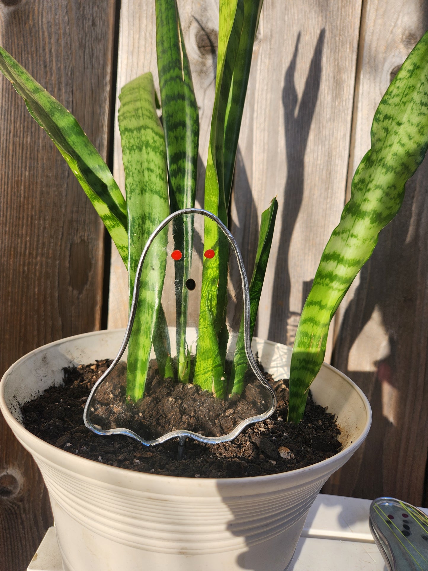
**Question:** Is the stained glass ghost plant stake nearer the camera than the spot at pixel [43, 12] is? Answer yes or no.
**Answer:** Yes

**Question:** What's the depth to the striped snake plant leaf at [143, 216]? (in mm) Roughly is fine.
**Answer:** 253 mm

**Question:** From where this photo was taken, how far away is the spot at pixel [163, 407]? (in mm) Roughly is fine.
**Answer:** 249 mm

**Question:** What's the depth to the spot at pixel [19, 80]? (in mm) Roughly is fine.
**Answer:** 249 mm

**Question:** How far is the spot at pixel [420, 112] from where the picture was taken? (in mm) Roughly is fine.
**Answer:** 231 mm

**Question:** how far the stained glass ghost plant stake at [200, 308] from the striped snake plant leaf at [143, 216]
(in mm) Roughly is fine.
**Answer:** 62 mm

